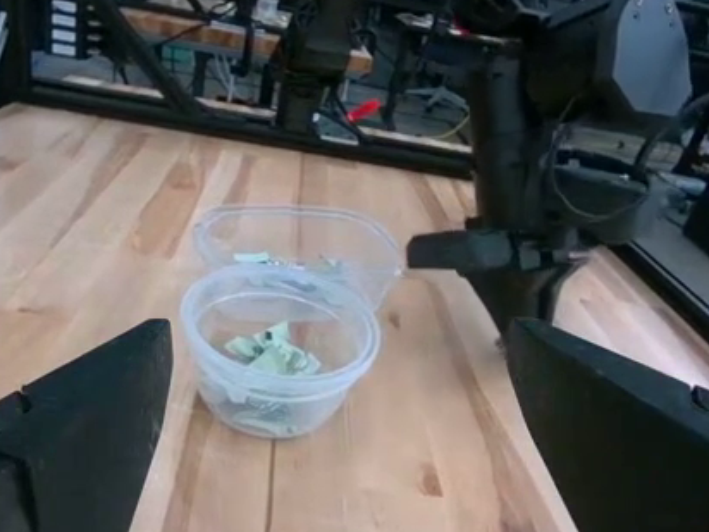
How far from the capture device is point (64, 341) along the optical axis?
31.6 centimetres

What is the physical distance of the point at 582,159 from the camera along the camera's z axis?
346mm

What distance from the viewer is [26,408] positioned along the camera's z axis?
6.6 centimetres

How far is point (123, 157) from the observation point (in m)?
0.578

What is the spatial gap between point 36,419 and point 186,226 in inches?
16.96

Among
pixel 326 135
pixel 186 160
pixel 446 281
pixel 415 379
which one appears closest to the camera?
pixel 415 379

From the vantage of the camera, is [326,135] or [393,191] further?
[326,135]

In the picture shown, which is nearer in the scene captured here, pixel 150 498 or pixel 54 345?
pixel 150 498

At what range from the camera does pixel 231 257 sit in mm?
440

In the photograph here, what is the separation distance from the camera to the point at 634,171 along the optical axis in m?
0.327

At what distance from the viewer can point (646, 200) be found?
0.326 m

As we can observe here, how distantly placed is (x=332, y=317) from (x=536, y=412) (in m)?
0.261

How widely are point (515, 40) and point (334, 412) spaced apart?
249 millimetres

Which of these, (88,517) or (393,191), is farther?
(393,191)

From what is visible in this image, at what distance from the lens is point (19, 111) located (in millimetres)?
637

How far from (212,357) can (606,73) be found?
24.1 centimetres

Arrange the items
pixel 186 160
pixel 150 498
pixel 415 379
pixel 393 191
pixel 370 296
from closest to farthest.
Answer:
pixel 150 498 < pixel 415 379 < pixel 370 296 < pixel 186 160 < pixel 393 191

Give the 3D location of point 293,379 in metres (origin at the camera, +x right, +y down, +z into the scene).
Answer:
(-0.031, 0.056, 0.277)

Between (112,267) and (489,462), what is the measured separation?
282 mm

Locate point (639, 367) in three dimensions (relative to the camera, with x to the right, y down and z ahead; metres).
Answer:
(0.042, 0.015, 0.087)

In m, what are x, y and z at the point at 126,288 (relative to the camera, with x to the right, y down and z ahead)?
(-0.159, 0.016, 0.377)

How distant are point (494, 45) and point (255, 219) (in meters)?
0.256

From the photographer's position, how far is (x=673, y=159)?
12.979ft
